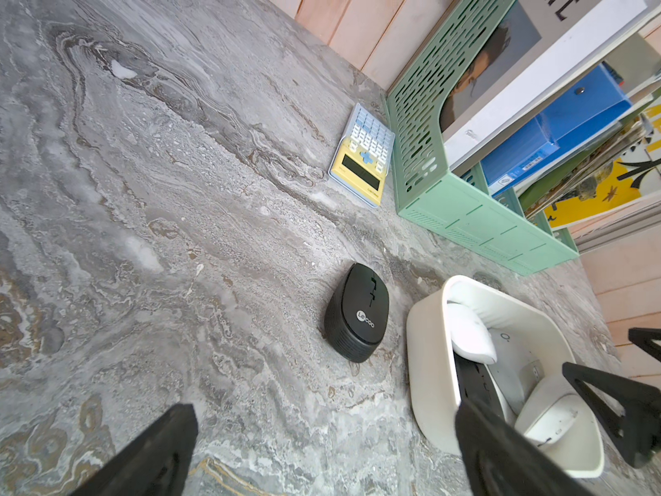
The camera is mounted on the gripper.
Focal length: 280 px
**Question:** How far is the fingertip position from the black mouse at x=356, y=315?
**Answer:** 6.0 in.

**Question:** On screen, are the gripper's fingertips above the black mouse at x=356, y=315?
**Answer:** No.

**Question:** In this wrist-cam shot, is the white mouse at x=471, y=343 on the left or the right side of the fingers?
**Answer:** Right.

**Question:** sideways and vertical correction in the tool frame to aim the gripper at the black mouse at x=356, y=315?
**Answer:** 1.1 in right and 2.7 in down.

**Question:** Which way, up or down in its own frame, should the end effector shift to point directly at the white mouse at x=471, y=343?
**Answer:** Down.

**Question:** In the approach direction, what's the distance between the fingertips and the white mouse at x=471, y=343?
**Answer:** 6.0 in.

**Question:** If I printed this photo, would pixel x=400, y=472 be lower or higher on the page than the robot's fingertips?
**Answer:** Lower.

